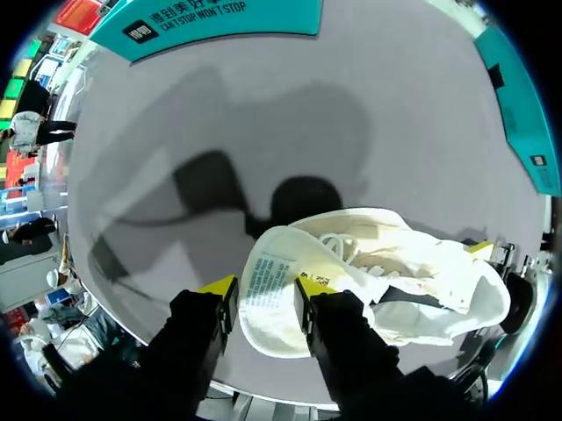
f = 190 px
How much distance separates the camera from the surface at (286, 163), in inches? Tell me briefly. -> Close to 7.1 inches.
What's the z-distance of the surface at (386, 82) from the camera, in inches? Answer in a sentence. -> The depth is 5.9 inches.
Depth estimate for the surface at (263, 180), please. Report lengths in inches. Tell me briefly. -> Depth: 7.3 inches.
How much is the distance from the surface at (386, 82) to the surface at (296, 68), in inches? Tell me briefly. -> About 4.3 inches, straight-line.
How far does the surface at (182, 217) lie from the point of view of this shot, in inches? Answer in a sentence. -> Its depth is about 8.2 inches.
